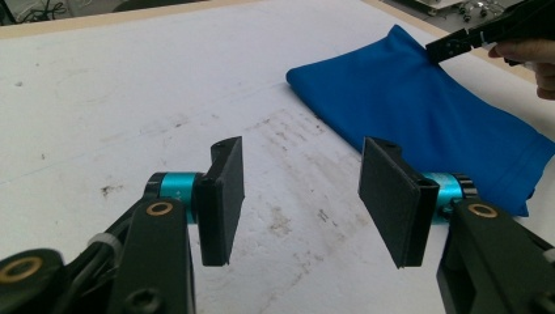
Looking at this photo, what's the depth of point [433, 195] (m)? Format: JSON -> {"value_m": 0.075}
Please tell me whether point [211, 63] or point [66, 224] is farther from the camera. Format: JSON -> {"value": "point [211, 63]"}
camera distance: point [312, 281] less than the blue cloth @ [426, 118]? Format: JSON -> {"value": true}
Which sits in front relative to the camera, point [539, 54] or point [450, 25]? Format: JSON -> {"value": "point [539, 54]"}
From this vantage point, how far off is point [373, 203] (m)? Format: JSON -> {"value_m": 0.104}
